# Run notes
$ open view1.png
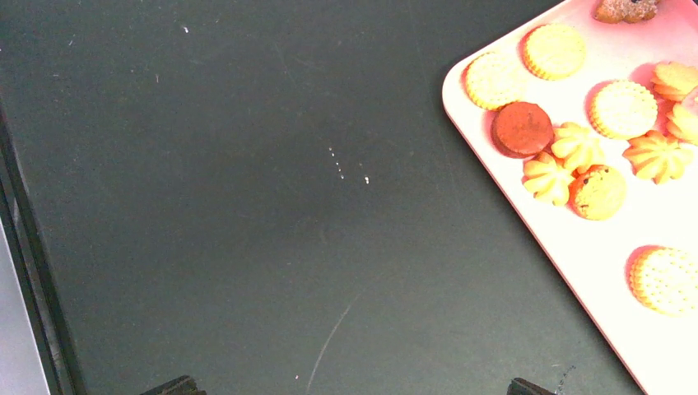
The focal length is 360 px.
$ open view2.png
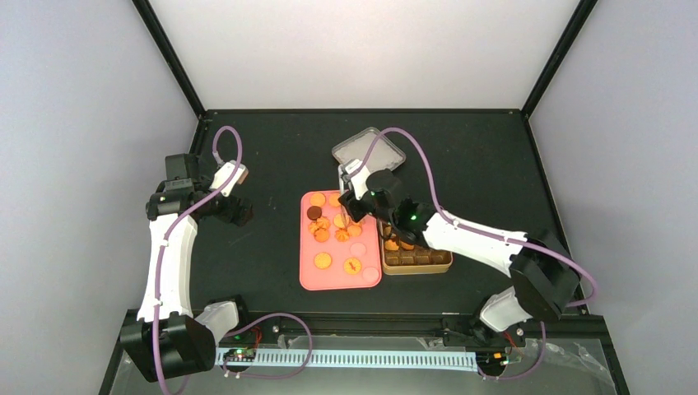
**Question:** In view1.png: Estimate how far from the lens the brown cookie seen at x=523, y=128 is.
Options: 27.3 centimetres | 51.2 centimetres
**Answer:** 27.3 centimetres

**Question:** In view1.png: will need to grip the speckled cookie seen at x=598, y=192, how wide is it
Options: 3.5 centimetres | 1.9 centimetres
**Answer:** 3.5 centimetres

